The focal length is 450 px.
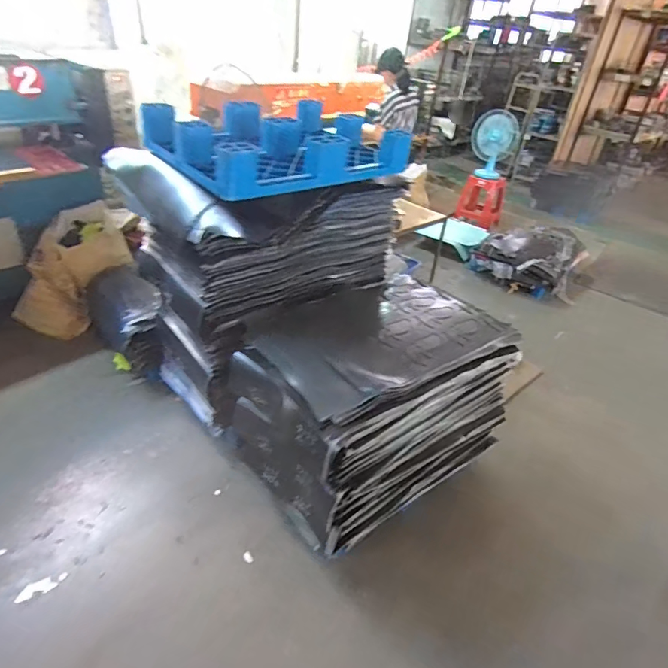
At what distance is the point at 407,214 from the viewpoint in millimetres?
2479

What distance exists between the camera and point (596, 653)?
4.749 feet

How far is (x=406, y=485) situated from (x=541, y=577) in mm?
625

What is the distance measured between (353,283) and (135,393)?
123.8cm

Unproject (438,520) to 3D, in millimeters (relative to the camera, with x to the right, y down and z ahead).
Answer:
(434, 775, 1884)

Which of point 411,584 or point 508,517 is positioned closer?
point 411,584

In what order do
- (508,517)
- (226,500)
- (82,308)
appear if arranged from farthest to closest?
(82,308), (508,517), (226,500)

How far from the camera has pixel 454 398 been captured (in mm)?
1634

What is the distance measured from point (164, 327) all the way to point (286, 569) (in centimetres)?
118.5

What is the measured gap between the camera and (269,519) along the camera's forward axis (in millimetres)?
1764

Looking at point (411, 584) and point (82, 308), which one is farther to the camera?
point (82, 308)

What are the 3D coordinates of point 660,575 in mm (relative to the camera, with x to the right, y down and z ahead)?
(1158, 856, 1606)

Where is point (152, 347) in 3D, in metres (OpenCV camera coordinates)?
(-0.907, 0.066, 2.260)

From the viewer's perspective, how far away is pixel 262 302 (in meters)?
1.76

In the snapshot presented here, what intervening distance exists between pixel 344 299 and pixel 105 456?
1232mm

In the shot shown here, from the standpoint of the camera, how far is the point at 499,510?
215.3cm

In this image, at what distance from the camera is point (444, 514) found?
77.18 inches

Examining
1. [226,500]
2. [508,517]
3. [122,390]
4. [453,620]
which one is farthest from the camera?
[122,390]

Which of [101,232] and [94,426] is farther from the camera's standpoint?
[101,232]

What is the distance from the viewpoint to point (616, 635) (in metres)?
1.51

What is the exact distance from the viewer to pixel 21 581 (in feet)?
4.97

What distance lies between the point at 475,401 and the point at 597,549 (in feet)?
2.72

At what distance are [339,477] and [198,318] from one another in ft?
2.46
